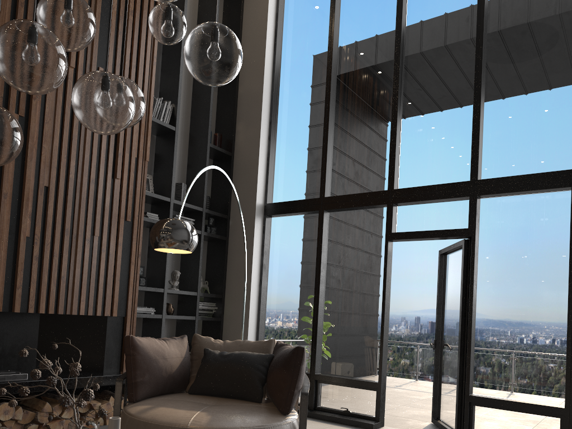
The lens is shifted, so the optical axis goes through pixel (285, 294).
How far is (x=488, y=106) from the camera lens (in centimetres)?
479

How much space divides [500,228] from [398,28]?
97.8 inches

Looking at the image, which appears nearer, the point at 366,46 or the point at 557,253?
the point at 557,253

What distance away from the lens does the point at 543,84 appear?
4.51m

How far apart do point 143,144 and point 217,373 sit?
256 centimetres

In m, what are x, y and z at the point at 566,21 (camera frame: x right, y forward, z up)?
(2.55, 4.44, 2.48)

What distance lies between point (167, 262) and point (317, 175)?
206 cm

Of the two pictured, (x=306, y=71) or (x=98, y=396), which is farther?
(x=306, y=71)

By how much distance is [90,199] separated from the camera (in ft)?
14.8

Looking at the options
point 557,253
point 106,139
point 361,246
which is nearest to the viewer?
point 557,253

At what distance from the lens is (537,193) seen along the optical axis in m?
4.48

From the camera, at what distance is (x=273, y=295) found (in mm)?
6150

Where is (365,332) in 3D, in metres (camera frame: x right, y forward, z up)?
(0.87, 5.38, -0.42)

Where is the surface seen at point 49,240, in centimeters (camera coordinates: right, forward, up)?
(-203, 421, 46)

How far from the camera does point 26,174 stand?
13.2ft

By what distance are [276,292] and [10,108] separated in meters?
3.38

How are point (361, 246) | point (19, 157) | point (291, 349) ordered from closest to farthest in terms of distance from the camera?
point (291, 349) → point (19, 157) → point (361, 246)

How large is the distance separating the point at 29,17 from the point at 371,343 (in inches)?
171

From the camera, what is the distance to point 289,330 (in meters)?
5.97

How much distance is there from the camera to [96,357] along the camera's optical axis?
4706 millimetres

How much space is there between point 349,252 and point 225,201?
184 cm

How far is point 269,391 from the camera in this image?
376 centimetres

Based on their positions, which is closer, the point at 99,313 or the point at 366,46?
the point at 99,313
